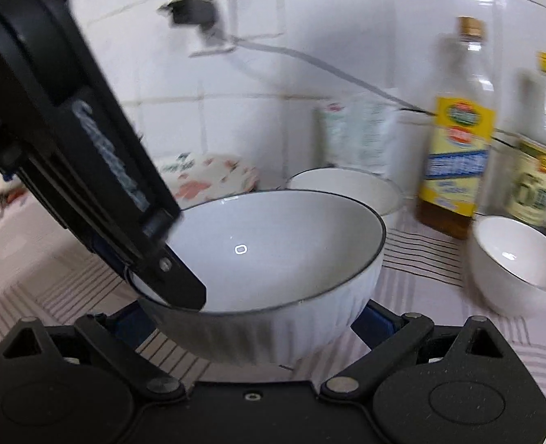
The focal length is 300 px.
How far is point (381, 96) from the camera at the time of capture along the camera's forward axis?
34.8 centimetres

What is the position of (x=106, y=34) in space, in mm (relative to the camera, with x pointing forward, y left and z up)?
(462, 324, 383)

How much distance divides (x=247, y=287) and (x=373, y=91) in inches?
12.44

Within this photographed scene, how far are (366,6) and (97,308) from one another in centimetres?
43.8

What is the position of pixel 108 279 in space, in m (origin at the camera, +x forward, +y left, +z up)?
(0.246, 0.149, -0.051)

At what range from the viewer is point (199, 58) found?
1.406ft

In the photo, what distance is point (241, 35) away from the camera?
15.10 inches

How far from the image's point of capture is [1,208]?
1.378 feet

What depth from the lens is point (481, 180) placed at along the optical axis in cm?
27.3

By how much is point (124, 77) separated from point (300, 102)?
14.14 inches

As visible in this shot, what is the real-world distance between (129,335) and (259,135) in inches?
15.76

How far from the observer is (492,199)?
13.55 inches

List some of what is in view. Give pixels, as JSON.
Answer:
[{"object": "small white bowl", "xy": [517, 261]}, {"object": "larger white bowl", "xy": [342, 187]}]

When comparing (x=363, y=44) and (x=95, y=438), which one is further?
(x=363, y=44)

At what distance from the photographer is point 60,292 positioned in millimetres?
223

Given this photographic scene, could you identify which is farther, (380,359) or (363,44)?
(363,44)

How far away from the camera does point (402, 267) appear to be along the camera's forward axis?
26.5 cm
